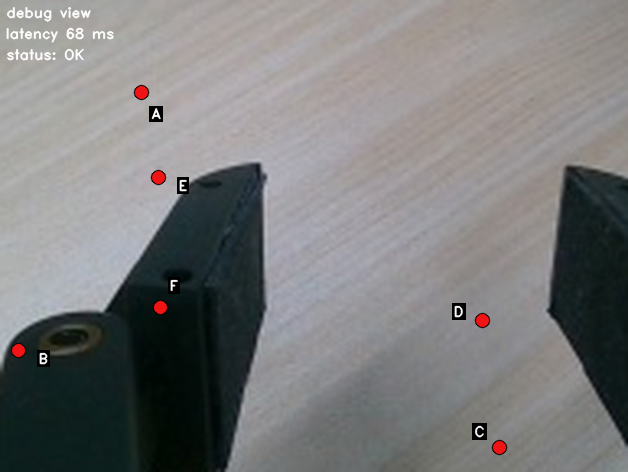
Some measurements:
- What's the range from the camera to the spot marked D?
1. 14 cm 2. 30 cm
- 1.
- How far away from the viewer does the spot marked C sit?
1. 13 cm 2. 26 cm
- 1.
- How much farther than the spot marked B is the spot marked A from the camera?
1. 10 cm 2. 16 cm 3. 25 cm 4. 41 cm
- 1.
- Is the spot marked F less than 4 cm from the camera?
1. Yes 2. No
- 2.
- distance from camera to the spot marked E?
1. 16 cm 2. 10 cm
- 1.
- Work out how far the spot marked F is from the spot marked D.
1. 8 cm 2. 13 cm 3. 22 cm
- 1.
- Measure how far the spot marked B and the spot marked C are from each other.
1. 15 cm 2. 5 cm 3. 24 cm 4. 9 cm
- 4.
